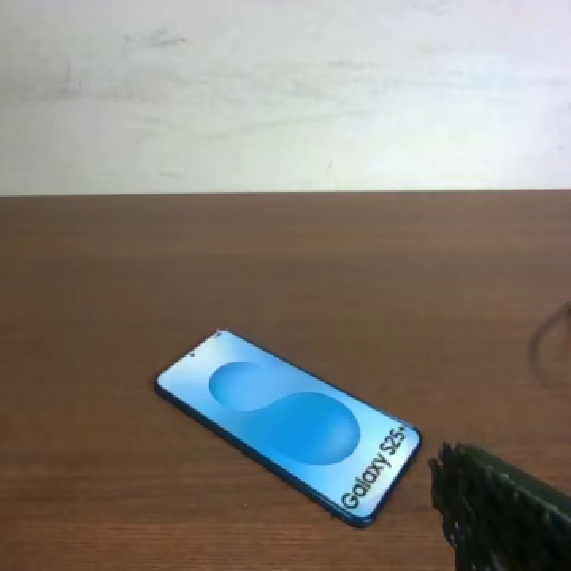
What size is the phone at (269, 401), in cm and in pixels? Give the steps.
Actual size ≈ 15.5 cm
Edge pixels: (194, 351), (394, 484)
Apparent size = √((394 - 194)² + (484 - 351)²) = 240 px
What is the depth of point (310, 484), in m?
0.278
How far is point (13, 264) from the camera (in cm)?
49.2
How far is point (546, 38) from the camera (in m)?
0.525
